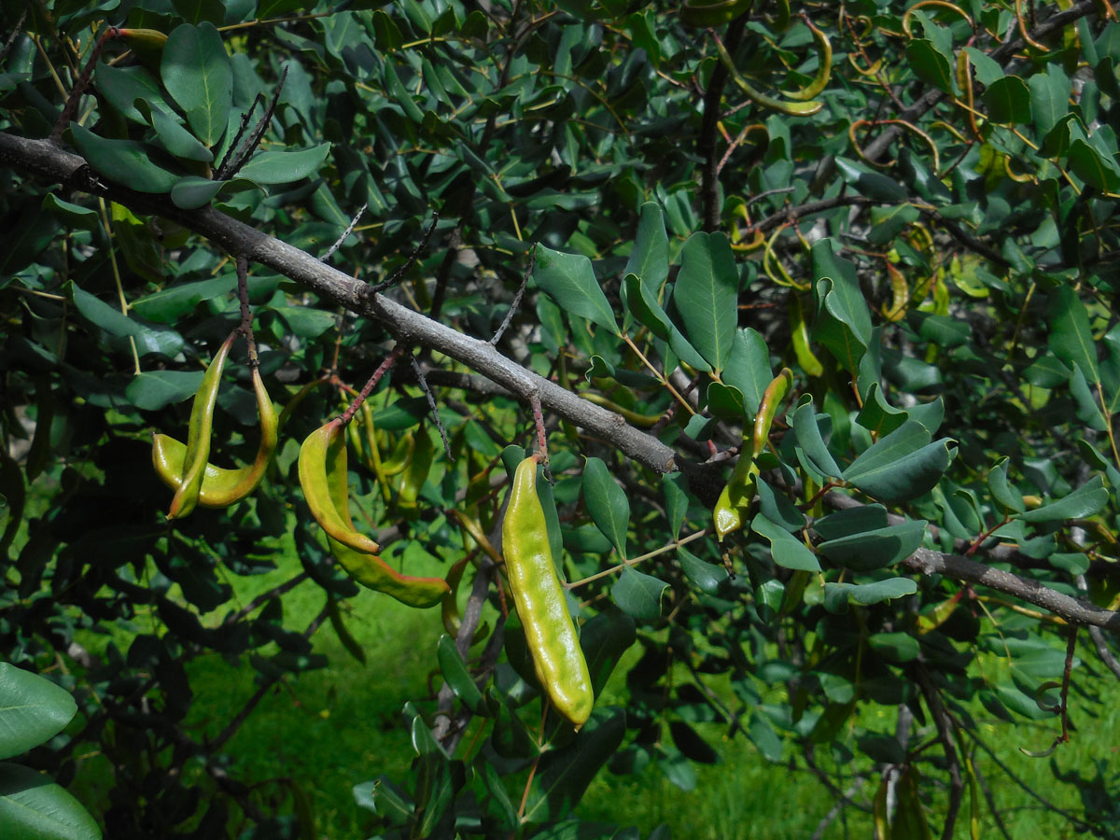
<question>Determine the physical width of the glossy leaf seen at (x=707, y=296). Answer in inches.</question>
<answer>1.2</answer>
<question>i need the depth for the curved seed pod seen at (x=542, y=599)
Answer in inches.</question>
<answer>19.5</answer>
<question>Which has the lower depth value, the thin branch seen at (x=712, y=124) or the pod stem seen at (x=371, y=383)?</question>
<answer>pod stem</answer>
<question>What's the actual width across the pod stem seen at (x=371, y=383) in inches?</question>
<answer>0.2</answer>
<question>To pick up the thin branch seen at (x=712, y=124), how wide is it across in inches?</question>
<answer>0.4</answer>
<question>How far should the jaws open to grab the curved seed pod seen at (x=542, y=599) in inches?</question>
<answer>0.8</answer>
